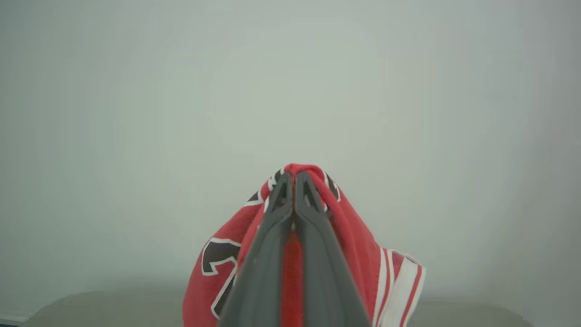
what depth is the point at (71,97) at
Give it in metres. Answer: 0.424 metres or so.
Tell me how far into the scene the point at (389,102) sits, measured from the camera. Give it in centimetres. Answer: Around 44.2 centimetres.
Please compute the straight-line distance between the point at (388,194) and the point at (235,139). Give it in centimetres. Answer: Best guess: 40.3 centimetres.
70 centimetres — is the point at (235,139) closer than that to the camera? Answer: Yes
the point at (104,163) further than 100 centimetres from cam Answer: No
